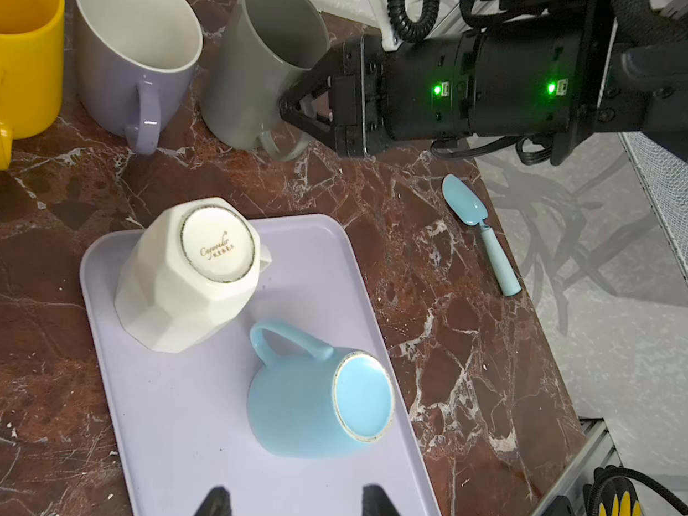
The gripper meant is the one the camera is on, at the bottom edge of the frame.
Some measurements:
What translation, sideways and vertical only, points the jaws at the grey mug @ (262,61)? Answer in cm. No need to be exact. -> left 2; up 11
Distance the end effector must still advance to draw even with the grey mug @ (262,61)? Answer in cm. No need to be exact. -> 28
